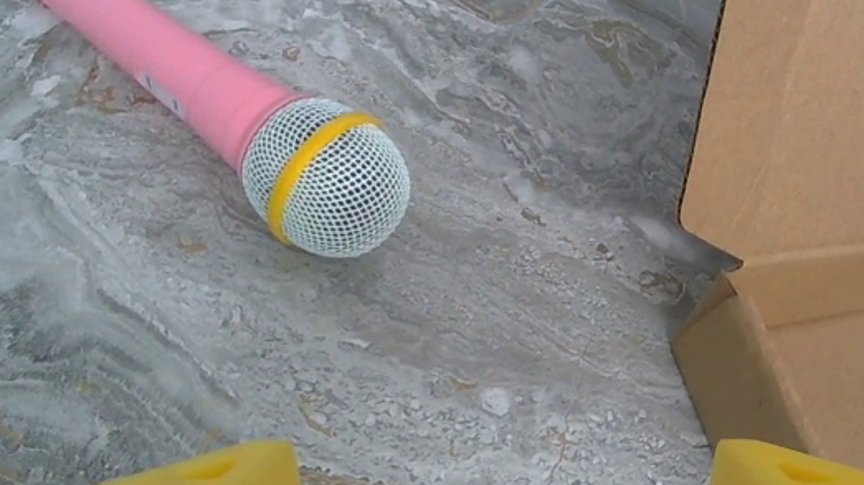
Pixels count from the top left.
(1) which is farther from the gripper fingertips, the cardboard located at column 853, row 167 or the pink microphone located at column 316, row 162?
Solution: cardboard
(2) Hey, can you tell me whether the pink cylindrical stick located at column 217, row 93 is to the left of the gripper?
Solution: yes
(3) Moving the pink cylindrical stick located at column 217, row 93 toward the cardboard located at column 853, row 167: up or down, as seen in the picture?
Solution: down
